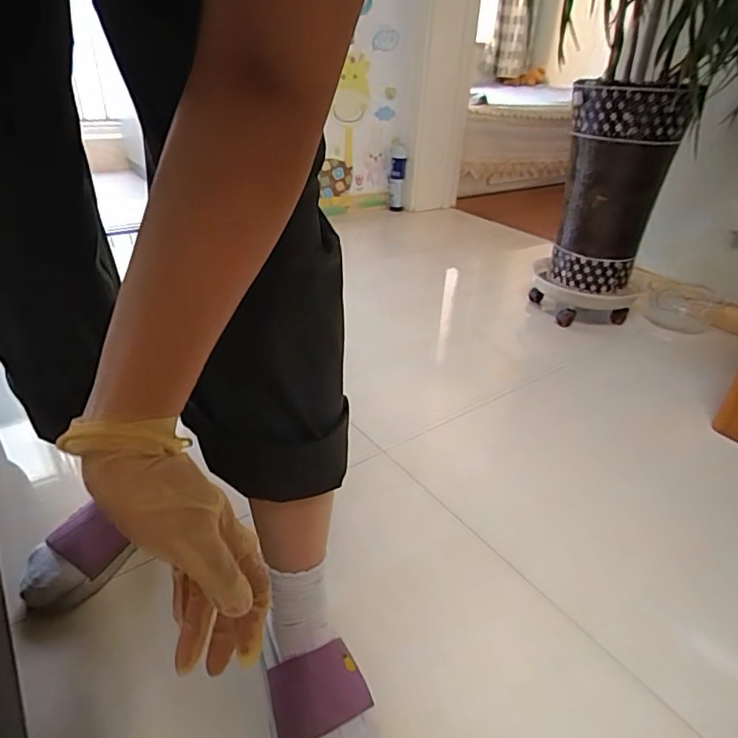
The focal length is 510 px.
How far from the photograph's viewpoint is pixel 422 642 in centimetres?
68.8

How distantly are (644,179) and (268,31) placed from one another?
135.8 cm

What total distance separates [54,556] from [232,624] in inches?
18.97

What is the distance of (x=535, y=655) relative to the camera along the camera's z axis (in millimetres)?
622

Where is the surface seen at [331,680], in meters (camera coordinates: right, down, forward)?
(-0.039, 0.328, 0.539)

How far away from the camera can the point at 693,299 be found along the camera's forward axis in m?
1.58

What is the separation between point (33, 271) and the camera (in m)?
0.46

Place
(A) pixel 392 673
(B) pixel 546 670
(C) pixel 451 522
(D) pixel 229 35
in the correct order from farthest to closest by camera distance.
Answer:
(C) pixel 451 522 → (A) pixel 392 673 → (B) pixel 546 670 → (D) pixel 229 35

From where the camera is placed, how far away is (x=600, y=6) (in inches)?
46.79

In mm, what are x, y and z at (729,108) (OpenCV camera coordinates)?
(834, -603, 1186)

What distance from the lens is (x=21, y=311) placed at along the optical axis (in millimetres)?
467

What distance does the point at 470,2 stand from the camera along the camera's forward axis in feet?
6.87

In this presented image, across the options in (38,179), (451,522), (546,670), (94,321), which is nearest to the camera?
(38,179)

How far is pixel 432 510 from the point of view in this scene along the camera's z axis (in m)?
0.83

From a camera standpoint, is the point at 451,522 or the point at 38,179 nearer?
the point at 38,179

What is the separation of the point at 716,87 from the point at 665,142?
16.9 cm

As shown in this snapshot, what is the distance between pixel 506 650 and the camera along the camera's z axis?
0.64m

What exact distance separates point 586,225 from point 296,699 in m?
1.31

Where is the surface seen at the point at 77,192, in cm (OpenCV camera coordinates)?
(-27.3, -16.6, 48.1)

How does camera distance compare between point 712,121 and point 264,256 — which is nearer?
point 264,256

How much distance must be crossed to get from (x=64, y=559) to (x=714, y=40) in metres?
1.53

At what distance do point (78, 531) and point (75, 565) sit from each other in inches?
1.71

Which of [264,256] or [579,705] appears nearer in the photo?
[264,256]
